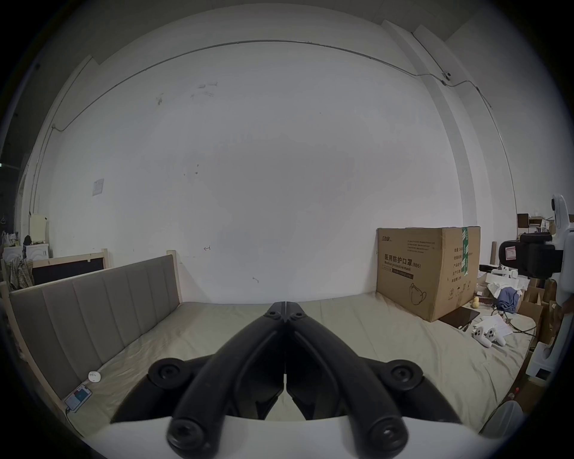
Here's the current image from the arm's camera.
What distance separates pixel (363, 344) from the camera, in inches? Answer in JSON.
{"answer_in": 22.7}
What is the distance between the camera and pixel (303, 173), in inches? Answer in JSON.
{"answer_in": 45.5}
Let me know the depth of pixel (329, 152). Give it in inches. Answer in JSON.
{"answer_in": 46.0}
Of the two, pixel (163, 341) and pixel (307, 305), which one is farther back? Answer in JSON.
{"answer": "pixel (307, 305)"}
From where this photo was taken, how far away is pixel (318, 232), in inches? Answer in JSON.
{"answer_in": 45.9}
If I'm looking through this camera, how far away is pixel (179, 272), in inches? Answer in JSON.
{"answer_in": 42.4}
